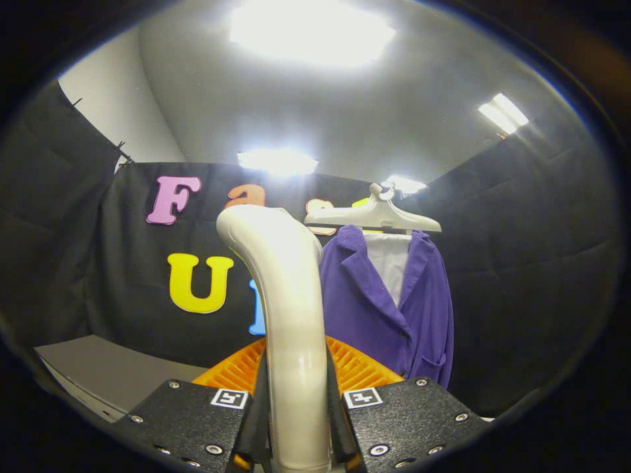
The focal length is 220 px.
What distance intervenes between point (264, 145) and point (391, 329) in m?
2.567

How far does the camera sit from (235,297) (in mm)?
868

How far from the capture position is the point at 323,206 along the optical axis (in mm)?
1160

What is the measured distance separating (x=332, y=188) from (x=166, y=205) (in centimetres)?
91.8

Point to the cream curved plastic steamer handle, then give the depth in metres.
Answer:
(290, 315), 0.108 metres

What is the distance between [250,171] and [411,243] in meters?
0.967

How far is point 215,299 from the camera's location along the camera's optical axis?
2.731 ft

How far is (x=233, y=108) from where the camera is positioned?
1.586m

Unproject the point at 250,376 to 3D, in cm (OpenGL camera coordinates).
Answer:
(-3.0, -7.8, -8.0)

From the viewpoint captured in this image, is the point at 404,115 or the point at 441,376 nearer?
the point at 441,376

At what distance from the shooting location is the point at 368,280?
0.414m

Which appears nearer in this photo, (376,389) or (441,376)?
(376,389)

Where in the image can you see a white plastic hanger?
(380, 215)

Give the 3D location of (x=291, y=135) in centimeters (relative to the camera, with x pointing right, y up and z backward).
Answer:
(-24.9, 132.9, -221.1)

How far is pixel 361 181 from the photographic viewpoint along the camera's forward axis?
52.39 inches

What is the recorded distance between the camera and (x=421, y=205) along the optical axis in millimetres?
1196

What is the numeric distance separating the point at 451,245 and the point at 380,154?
87.81 inches

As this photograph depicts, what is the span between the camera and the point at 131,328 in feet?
2.021
